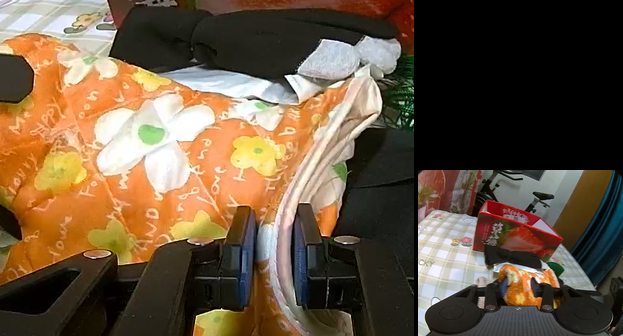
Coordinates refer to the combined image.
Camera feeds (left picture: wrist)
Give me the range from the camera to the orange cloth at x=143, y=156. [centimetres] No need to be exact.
Roughly 16 centimetres.

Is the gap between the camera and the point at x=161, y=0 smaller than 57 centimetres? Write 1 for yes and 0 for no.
1

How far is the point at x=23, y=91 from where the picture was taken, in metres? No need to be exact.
Estimated at 0.18 metres.

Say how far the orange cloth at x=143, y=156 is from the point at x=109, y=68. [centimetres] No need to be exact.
5 centimetres

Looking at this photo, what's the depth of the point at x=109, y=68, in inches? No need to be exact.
Close to 8 inches.

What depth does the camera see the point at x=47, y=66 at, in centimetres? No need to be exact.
Depth: 19 centimetres.

